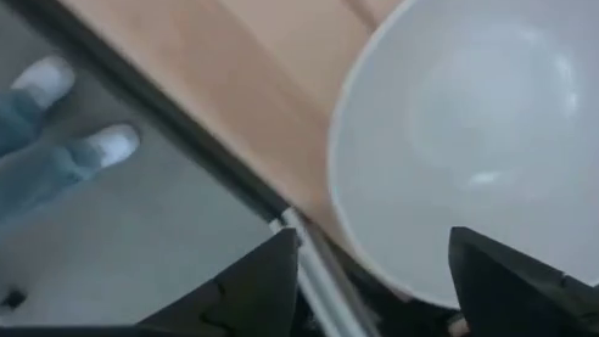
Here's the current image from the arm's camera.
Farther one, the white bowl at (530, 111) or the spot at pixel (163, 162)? The spot at pixel (163, 162).
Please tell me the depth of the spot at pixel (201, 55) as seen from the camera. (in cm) 20.5 centimeters.
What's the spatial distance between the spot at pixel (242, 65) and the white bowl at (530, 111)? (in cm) 14.4 centimeters.
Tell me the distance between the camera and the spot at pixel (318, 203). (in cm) 23.9 centimeters.
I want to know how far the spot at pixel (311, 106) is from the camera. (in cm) 21.3 centimeters.
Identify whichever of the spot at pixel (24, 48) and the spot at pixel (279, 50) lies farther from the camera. The spot at pixel (24, 48).
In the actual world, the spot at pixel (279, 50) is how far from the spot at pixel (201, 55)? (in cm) 4.0 centimeters.
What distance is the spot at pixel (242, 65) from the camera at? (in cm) 20.6 centimeters.
